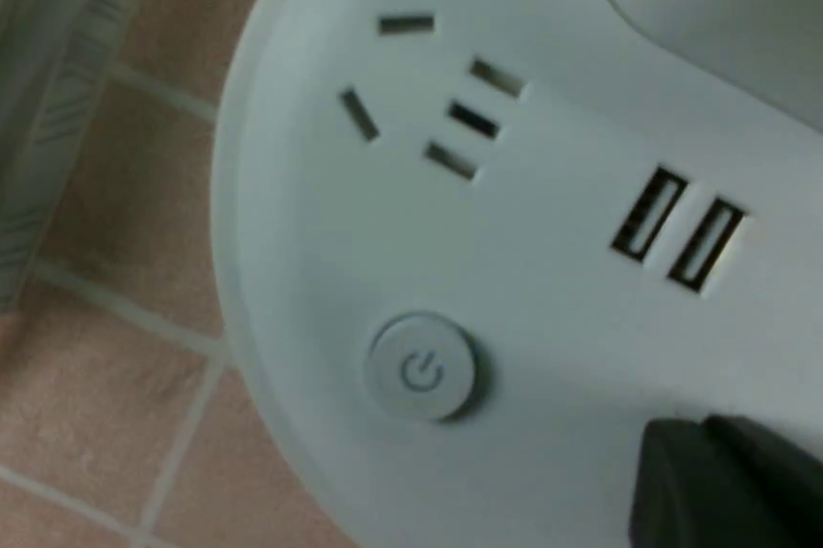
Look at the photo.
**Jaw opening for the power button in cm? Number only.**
1.6

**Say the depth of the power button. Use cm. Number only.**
12.7

